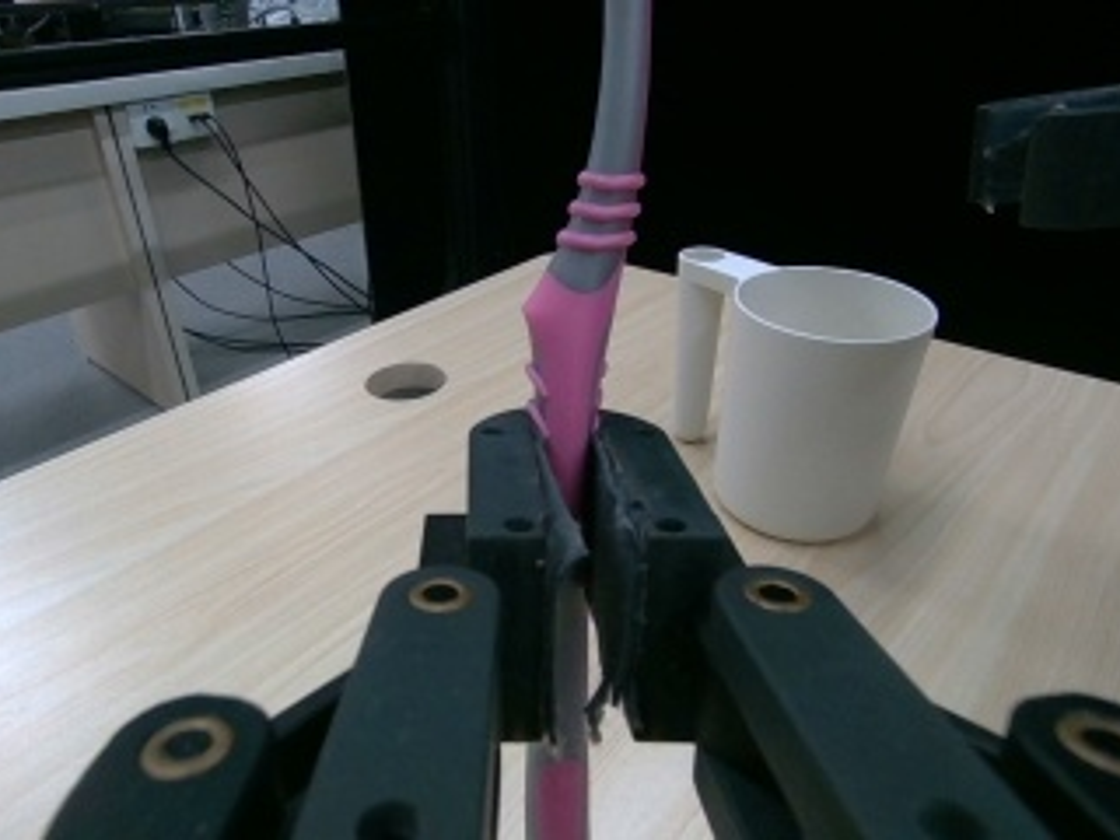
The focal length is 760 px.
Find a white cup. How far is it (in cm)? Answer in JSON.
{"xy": [796, 421], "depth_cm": 29.2}
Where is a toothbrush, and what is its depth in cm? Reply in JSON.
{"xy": [568, 306], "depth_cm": 9.3}
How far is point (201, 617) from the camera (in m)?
0.300
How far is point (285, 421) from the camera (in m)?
0.427
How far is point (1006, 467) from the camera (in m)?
0.366
